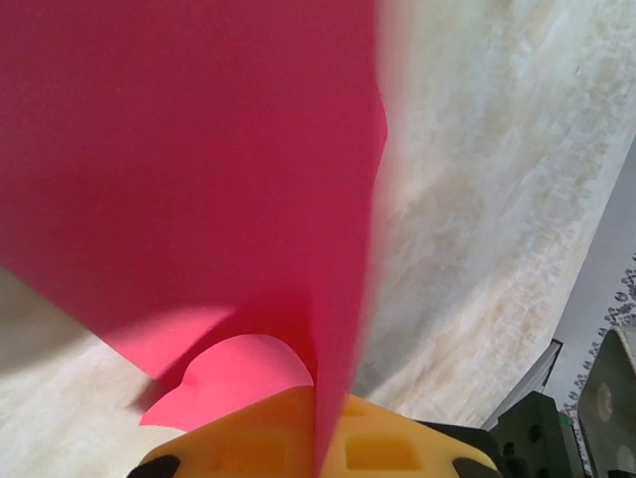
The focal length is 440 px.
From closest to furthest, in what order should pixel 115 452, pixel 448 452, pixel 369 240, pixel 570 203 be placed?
pixel 448 452 → pixel 115 452 → pixel 369 240 → pixel 570 203

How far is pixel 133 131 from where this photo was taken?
82 millimetres

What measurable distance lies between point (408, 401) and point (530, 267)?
0.534ft

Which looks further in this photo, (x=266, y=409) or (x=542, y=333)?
(x=542, y=333)

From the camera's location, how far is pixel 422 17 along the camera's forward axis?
13.2cm

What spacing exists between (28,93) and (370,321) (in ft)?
0.47

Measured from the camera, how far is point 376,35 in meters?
0.12

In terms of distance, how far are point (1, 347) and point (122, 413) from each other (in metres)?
0.04

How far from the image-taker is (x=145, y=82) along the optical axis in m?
0.08

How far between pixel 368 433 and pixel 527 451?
0.10 meters

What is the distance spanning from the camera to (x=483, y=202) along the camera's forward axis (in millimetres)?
221

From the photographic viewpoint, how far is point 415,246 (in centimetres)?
18.4

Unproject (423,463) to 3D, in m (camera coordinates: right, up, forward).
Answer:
(0.015, -0.032, 0.063)

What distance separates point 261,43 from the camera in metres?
0.10

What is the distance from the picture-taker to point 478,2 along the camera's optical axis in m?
0.15

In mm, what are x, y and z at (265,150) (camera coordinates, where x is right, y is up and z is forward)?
(-13, 21, 106)

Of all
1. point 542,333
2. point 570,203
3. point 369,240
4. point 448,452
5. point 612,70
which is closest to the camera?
point 448,452

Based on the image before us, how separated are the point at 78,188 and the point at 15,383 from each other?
0.130ft

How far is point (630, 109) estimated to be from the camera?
0.40 metres

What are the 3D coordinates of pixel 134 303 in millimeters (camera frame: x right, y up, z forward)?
(-40, -14, 95)

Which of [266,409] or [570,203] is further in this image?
[570,203]

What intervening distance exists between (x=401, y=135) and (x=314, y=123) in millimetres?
42
